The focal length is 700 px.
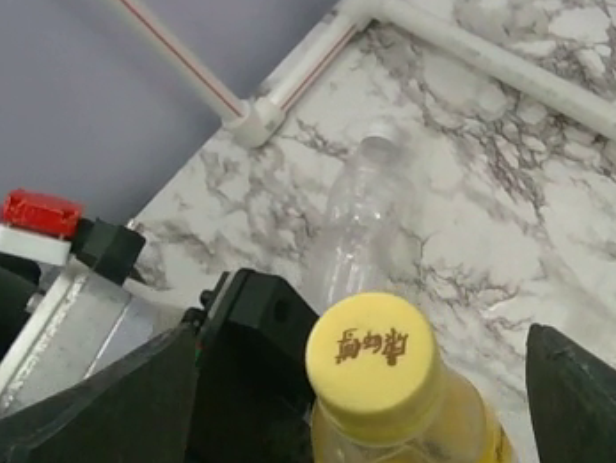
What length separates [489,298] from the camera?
53.5 cm

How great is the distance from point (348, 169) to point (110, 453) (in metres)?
0.554

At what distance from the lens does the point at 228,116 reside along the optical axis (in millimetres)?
696

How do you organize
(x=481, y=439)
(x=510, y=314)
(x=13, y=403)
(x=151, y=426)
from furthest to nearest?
1. (x=510, y=314)
2. (x=481, y=439)
3. (x=13, y=403)
4. (x=151, y=426)

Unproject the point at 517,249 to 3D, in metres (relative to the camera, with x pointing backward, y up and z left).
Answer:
(-0.541, -0.014, -0.167)

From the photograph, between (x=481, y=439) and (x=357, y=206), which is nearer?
(x=481, y=439)

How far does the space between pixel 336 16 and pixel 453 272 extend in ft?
1.052

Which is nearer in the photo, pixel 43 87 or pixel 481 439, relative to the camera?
pixel 481 439

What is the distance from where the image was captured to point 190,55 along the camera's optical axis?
0.633 metres

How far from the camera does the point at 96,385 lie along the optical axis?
0.111m

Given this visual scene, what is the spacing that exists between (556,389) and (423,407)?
4.3 centimetres

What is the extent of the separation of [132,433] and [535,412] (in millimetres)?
75

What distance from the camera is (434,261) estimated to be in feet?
1.886

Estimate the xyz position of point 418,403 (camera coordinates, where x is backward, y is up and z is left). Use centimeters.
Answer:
(-15.0, -3.8, -2.4)

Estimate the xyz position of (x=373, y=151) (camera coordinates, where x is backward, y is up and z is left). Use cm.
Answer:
(-62.2, 7.1, -6.0)

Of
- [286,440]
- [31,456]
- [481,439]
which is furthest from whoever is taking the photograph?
[286,440]

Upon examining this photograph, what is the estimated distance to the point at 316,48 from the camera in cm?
72.7

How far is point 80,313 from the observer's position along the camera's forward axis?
0.573 ft

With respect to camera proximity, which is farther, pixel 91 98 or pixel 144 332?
pixel 91 98

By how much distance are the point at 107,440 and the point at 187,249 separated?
628 millimetres

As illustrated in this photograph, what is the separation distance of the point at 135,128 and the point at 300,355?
0.587 m

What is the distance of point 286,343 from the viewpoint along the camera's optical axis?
0.233m

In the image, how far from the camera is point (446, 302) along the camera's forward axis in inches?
21.73
